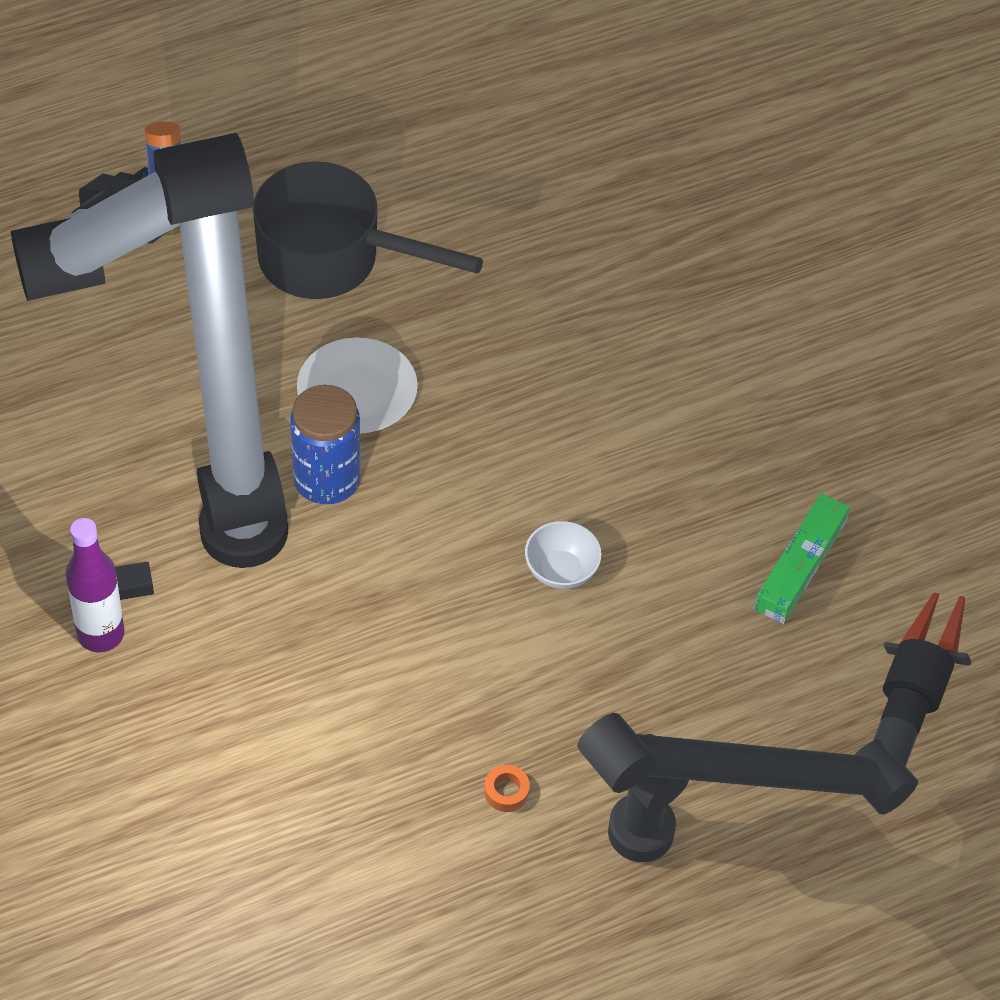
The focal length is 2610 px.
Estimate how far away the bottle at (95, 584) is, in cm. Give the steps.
Real size ~ 5.9 cm
Edges: (68, 589), (116, 581)
Size in pixels = sqrt((116 - 68)**2 + (589 - 581)**2) = 49 px
Depth = focal length * real size / size in pixels = 2610 * 5.9 / 49 = 314.3 cm
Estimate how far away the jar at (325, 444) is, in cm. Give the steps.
Real size ~ 8.5 cm
Edges: (292, 445), (359, 443)
Size in pixels = sqrt((359 - 292)**2 + (445 - 443)**2) = 67 px
Depth = focal length * real size / size in pixels = 2610 * 8.5 / 67 = 331.1 cm
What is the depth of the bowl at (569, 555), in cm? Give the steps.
Real size ~ 9.6 cm
Edges: (525, 555), (600, 555)
Size in pixels = 600 - 525 = 75 px
Depth = focal length * real size / size in pixels = 2610 * 9.6 / 75 = 334.1 cm
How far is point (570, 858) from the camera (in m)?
3.12
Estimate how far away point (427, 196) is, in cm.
371.0
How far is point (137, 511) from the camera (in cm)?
338.3
